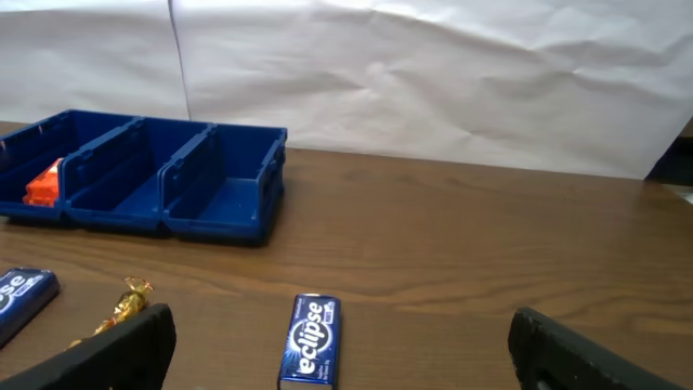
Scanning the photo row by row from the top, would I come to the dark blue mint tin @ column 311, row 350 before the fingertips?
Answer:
No.
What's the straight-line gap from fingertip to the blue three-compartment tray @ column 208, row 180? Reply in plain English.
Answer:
It measures 388 mm.
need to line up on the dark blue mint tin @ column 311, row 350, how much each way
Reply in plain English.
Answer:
Move the gripper 26 mm left and 144 mm down.
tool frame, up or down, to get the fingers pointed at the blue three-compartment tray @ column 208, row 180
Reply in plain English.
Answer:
For pointing at the blue three-compartment tray @ column 208, row 180, the required vertical shift in gripper coordinates is down.
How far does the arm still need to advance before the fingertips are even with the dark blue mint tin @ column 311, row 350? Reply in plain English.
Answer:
About 99 mm along the axis.
